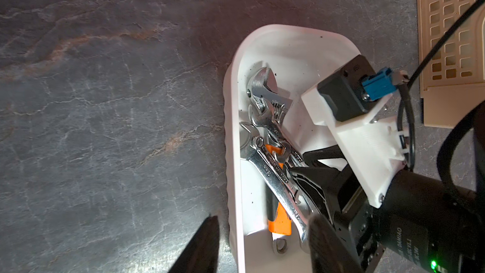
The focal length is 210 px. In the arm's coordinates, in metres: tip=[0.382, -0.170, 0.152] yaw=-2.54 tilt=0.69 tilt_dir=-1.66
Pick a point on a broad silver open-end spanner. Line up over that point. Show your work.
Broad silver open-end spanner: pixel (284, 187)
Going straight down, the gripper lands at: (201, 164)
Error right in the picture ≈ 0.088 m
Error up in the picture ≈ -0.030 m
Picture right, in the arm's axes = (cos(yaw), sin(yaw)) = (cos(-2.54), sin(-2.54)) = (-0.824, -0.566)
Picture up, in the arm's axes = (-sin(yaw), cos(yaw)) = (0.566, -0.824)
Move = error right · picture right + error up · picture up = 0.088 · (-0.824, -0.566) + (-0.030) · (0.566, -0.824) = (-0.089, -0.025) m
Goal = tip + move = (0.382, -0.170) + (-0.089, -0.025) = (0.293, -0.195) m
Length of the move = √((-0.089)² + (-0.025)²) = 0.092 m
Lined up already (within 0.02 m)? 0.092 ≥ 0.02, so no
